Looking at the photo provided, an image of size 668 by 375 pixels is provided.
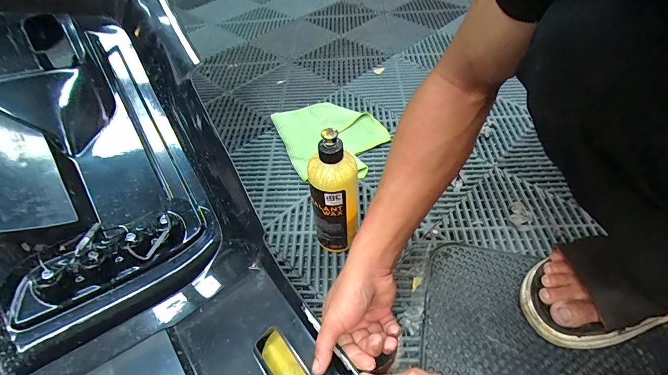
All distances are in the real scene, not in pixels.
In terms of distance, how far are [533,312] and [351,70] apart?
25.94 inches

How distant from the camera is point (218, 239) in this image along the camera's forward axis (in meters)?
0.52

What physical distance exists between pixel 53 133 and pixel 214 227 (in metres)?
0.27

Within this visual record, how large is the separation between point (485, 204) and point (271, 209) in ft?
1.19

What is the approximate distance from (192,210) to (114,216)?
10.5 cm

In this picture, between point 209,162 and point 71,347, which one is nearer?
point 71,347

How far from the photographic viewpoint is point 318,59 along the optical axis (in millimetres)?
899

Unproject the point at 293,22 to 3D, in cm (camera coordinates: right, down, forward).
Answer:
(-12.3, -49.7, 104.3)

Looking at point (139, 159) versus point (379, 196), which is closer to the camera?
point (379, 196)

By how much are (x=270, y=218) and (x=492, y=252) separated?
13.86 inches

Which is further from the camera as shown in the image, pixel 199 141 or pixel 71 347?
pixel 199 141

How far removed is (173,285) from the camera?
493 mm

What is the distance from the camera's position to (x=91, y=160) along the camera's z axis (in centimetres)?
51.3

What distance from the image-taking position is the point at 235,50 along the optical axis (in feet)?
3.09

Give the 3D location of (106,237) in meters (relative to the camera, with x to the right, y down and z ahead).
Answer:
(-0.306, 0.068, 0.467)

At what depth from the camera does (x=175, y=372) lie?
1.286 feet

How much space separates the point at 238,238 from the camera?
1.659ft

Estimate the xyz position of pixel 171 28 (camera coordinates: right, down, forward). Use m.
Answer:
(-0.248, -0.242, 0.526)

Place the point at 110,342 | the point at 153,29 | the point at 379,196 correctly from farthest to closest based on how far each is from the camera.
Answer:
the point at 153,29
the point at 110,342
the point at 379,196

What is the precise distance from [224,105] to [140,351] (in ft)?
1.80

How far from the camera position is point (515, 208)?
0.56 meters

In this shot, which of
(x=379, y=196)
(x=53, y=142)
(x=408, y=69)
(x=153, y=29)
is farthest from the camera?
(x=408, y=69)

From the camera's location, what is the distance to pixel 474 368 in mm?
409
